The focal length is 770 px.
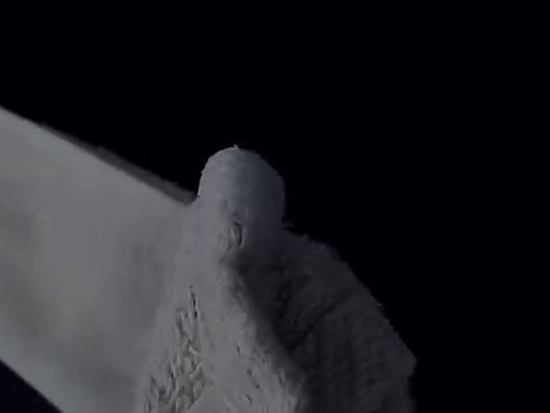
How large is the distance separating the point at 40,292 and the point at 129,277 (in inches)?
1.89

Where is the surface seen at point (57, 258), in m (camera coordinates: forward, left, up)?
(0.292, 0.087, -0.020)

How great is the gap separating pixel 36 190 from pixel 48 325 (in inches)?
2.24

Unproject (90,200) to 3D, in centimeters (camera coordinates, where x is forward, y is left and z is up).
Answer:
(28.8, 7.1, 0.3)

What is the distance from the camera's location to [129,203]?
277mm

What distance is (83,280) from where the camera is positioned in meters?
0.283

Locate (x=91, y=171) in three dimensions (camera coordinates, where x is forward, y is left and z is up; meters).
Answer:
(0.289, 0.071, 0.014)

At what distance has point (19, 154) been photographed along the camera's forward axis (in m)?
0.310

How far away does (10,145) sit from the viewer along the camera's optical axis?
1.024ft

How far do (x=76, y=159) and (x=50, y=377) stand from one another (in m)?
0.087

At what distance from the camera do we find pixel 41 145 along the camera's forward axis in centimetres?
30.3

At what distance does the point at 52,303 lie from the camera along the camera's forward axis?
28.9 centimetres

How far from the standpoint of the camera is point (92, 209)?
28.7 centimetres

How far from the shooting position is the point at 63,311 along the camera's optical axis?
285 millimetres

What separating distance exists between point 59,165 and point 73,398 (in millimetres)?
93

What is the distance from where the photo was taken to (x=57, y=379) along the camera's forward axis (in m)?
0.280

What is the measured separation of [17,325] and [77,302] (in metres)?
0.036

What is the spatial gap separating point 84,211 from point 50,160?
30mm
